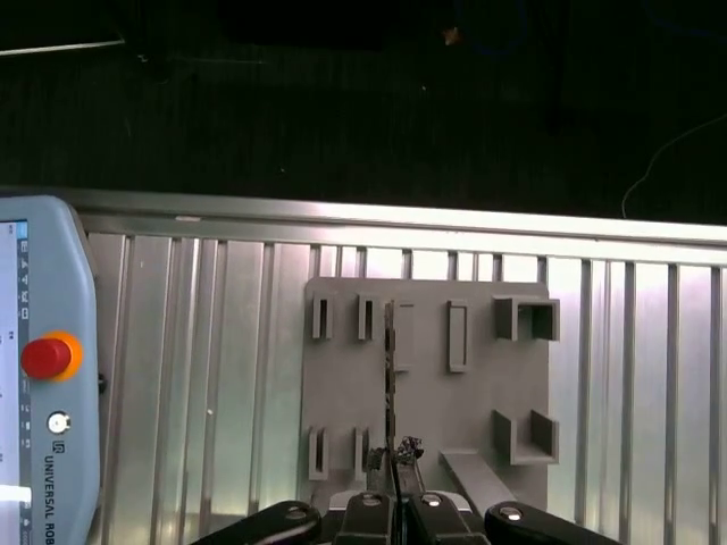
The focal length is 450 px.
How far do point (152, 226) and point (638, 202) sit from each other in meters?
1.258

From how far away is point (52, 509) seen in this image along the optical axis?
329 mm

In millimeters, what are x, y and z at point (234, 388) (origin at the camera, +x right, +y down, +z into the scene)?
(-107, 93, 378)

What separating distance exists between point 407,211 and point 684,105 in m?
1.267

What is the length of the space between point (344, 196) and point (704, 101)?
103.2 centimetres

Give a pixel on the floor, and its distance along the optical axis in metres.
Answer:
(340, 90), 1.197 metres

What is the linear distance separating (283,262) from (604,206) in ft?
3.653

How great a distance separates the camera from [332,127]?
3.900 ft

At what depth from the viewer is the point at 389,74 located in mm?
1207

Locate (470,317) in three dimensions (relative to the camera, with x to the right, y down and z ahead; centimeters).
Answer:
(8.9, 3.2, 37.0)

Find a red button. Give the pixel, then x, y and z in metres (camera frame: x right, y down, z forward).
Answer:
[49, 355], at (-0.221, 0.055, 0.315)

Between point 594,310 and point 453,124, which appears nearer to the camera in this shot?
point 594,310

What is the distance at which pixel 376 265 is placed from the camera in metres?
0.387

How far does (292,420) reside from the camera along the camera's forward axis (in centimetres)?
37.8

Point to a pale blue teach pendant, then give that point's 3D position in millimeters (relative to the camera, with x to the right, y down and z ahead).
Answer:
[47, 454], at (-234, 131, 330)

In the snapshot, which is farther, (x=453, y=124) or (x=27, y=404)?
(x=453, y=124)

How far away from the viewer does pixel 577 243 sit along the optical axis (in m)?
0.394

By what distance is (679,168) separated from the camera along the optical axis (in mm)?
1219

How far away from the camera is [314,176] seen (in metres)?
1.179

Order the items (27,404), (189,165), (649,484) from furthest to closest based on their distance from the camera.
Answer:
(189,165) → (649,484) → (27,404)

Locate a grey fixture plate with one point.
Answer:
[423,414]
